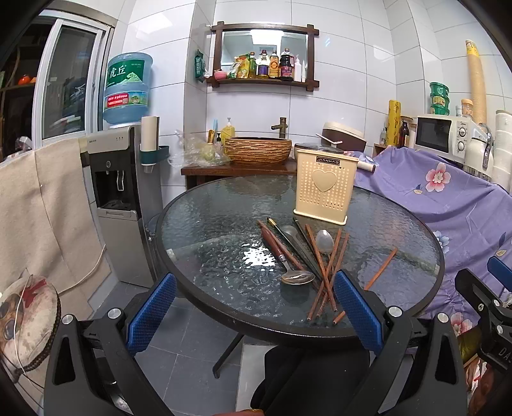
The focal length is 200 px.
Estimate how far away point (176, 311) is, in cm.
92.3
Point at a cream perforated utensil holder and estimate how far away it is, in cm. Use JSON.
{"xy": [326, 175], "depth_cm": 40.9}
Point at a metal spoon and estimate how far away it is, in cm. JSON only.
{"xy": [292, 276], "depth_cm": 25.6}
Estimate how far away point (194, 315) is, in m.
0.919
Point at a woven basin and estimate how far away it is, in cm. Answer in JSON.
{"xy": [246, 150], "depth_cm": 96.2}
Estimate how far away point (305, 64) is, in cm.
106.2
